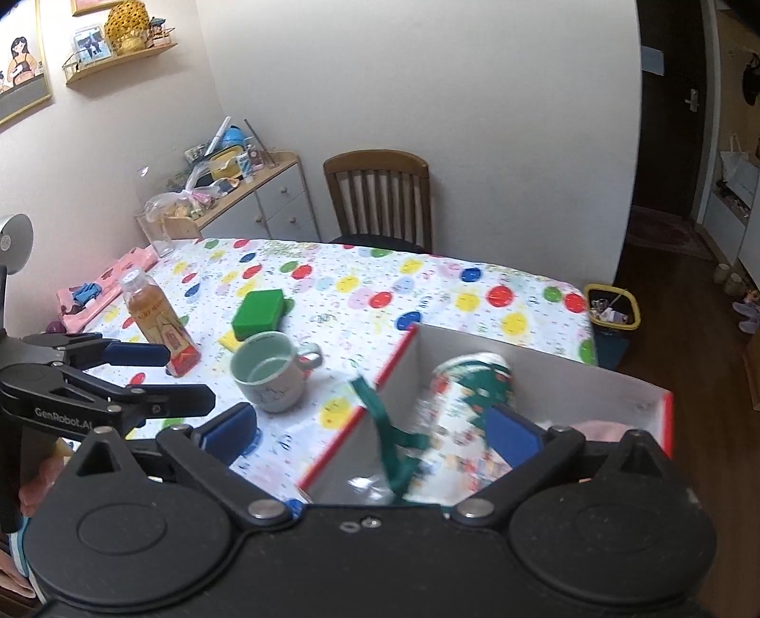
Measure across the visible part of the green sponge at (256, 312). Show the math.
Actual size ≈ 9.0 cm
Edge pixels: (231, 321), (284, 304)
Size in pixels = √((284 − 231)² + (321 − 304)²) = 56 px
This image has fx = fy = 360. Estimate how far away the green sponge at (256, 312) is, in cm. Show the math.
Depth = focal length × actual size / size in pixels = 360 × 9.0 / 56 = 57.9 cm
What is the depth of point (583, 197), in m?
1.018
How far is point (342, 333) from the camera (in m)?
0.537
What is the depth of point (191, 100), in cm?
109.9
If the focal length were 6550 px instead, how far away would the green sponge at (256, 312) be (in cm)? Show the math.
Depth = focal length × actual size / size in pixels = 6550 × 9.0 / 56 = 1052.7 cm
